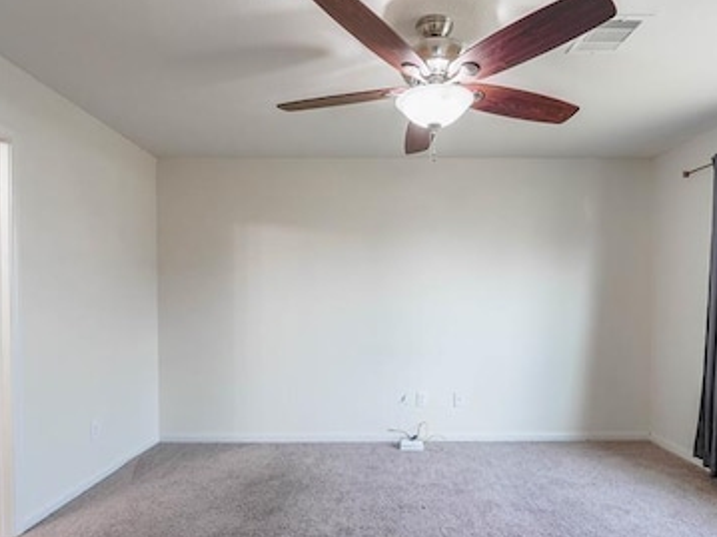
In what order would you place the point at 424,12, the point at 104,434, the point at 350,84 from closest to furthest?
the point at 424,12 < the point at 350,84 < the point at 104,434

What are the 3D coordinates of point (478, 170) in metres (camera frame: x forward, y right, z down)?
(4.03, 1.04, -0.81)

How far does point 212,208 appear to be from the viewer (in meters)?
4.09

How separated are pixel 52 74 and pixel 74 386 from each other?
1755mm

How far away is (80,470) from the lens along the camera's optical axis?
2.92 meters

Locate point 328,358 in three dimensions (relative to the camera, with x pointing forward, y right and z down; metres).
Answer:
(3.97, -0.24, 0.79)

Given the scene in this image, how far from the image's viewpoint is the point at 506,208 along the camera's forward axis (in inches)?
158

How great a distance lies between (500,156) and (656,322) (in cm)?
192

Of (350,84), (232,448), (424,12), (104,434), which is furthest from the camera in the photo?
(232,448)

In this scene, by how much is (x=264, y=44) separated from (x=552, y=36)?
4.18ft

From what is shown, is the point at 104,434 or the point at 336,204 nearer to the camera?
the point at 104,434

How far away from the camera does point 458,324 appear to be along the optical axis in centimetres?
396

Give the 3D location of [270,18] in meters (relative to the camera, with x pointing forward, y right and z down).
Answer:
(2.03, -0.35, -1.01)

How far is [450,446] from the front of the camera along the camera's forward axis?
373 centimetres

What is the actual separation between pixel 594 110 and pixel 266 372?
311 cm

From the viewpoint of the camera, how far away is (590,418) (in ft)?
12.7

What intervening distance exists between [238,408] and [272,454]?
563 mm

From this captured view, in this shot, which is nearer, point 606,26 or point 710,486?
point 606,26

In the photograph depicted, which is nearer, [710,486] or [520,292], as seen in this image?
[710,486]

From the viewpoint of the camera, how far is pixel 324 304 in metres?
4.00

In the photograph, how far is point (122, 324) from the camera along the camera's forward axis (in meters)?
3.49

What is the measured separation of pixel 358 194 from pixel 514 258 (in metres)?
1.44

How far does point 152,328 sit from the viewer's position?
3972 millimetres
